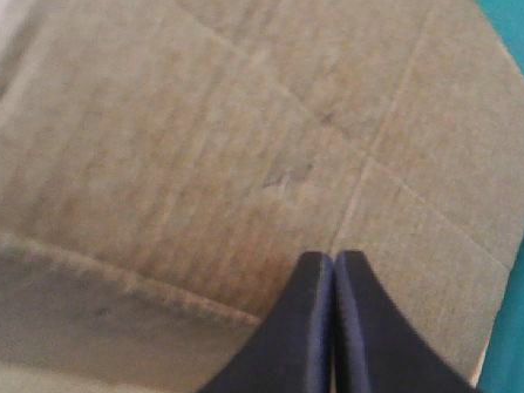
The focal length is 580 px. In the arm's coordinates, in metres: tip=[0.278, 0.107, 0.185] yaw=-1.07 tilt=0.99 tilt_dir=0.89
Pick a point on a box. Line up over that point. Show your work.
Box: at (242, 121)
Going straight down, the gripper lands at: (486, 371)
Offset right in the image ≈ -0.001 m
Offset up in the image ≈ 0.025 m
Image right, in the arm's axes = (cos(yaw), sin(yaw)) = (cos(-1.07), sin(-1.07)) = (0.480, -0.877)
Image up, in the arm's axes = (-sin(yaw), cos(yaw)) = (0.877, 0.480)
Move = offset right * image right + offset up * image up = -0.001 * (0.480, -0.877) + 0.025 * (0.877, 0.480) = (0.021, 0.013) m
Target = tip + move = (0.278, 0.107) + (0.021, 0.013) = (0.299, 0.120) m
Distance to move = sqrt(0.021^2 + 0.013^2) = 0.025 m
Lined up before moving (within 0.02 m)? 0.025 >= 0.02, so no
